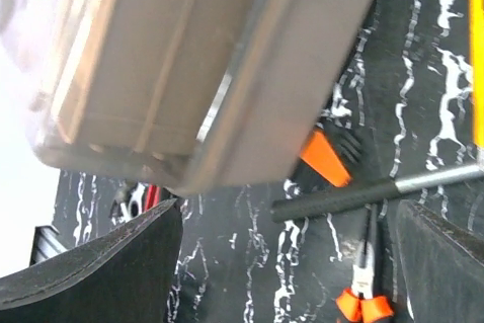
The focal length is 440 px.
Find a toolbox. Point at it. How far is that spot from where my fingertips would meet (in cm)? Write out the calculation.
Where the fingertips would meet: at (270, 203), depth ≈ 14.9 cm
Toolbox: at (183, 7), depth ≈ 25.8 cm
Forward = object depth - fingertip depth = 25.8 - 14.9 = 10.9 cm
Right of the fingertips ≈ -5.7 cm
Down from the fingertips ≈ -10.2 cm
Total distance = sqrt(forward^2 + right^2 + down^2) = sqrt(10.9^2 + (-5.7)^2 + (-10.2)^2) = 16.0 cm
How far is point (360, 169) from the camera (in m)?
0.351
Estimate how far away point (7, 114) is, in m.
0.748
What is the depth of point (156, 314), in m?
0.122
